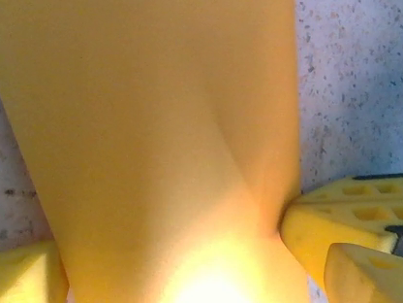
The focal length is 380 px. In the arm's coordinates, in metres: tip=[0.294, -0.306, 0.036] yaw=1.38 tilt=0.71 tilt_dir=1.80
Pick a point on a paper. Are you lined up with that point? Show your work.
Paper: pixel (142, 85)
Where the gripper would land if it went straight down: (152, 230)
Gap right in the image ≈ -0.001 m
Gap up in the image ≈ 0.042 m
Image right, in the arm's axes = (cos(yaw), sin(yaw)) = (cos(1.38), sin(1.38)) = (0.190, 0.982)
Image up, in the arm's axes = (-sin(yaw), cos(yaw)) = (-0.982, 0.190)
Move = gap right × image right + gap up × image up = -0.001 × (0.190, 0.982) + 0.042 × (-0.982, 0.190) = (-0.041, 0.007) m
Target = tip + move = (0.294, -0.306) + (-0.041, 0.007) = (0.253, -0.299) m
Distance to move = √((-0.041)² + 0.007²) = 0.042 m
Lined up (within 0.02 m)? 0.042 ≥ 0.02, so no
